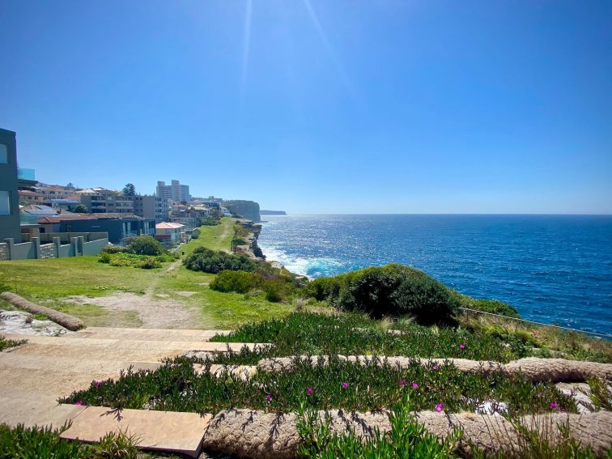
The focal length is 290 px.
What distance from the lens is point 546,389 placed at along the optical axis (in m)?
3.94

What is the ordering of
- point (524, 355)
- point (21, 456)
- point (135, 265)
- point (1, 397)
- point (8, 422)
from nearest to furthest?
point (21, 456) → point (8, 422) → point (1, 397) → point (524, 355) → point (135, 265)

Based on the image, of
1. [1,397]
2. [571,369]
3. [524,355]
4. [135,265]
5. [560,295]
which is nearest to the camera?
[1,397]

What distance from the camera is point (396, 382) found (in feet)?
13.1

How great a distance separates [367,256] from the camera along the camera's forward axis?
222 ft

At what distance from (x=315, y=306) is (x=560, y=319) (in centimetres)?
2606

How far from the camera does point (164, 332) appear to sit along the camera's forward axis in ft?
26.6

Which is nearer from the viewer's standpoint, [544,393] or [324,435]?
[324,435]

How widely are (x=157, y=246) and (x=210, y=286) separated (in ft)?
77.0

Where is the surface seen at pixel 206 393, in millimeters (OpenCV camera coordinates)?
(-1306, 2154, 3797)

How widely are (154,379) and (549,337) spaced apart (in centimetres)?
1116

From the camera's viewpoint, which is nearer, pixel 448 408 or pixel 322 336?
pixel 448 408

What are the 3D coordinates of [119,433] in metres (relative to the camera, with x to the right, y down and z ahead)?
(-1.96, 2.14, 3.03)

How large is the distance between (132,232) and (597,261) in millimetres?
86678

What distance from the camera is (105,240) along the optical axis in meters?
32.9

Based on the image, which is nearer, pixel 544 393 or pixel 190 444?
pixel 190 444

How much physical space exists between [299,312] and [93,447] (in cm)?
825

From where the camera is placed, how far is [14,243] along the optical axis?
21375mm

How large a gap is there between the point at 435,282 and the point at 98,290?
1522 centimetres

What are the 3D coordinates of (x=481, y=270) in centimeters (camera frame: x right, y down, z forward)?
(2943, 693, 4841)

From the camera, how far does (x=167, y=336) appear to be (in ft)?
25.6

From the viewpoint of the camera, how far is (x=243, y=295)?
48.1ft

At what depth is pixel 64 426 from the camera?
3168 mm
